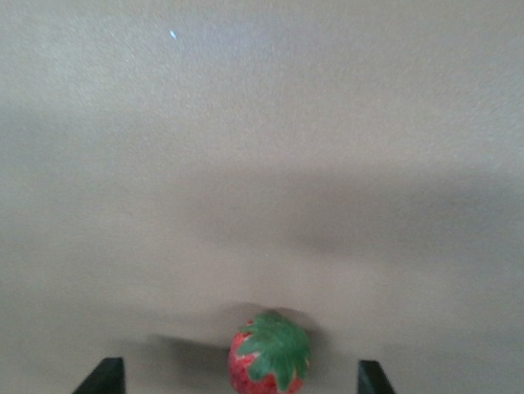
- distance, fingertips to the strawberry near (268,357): 3 centimetres
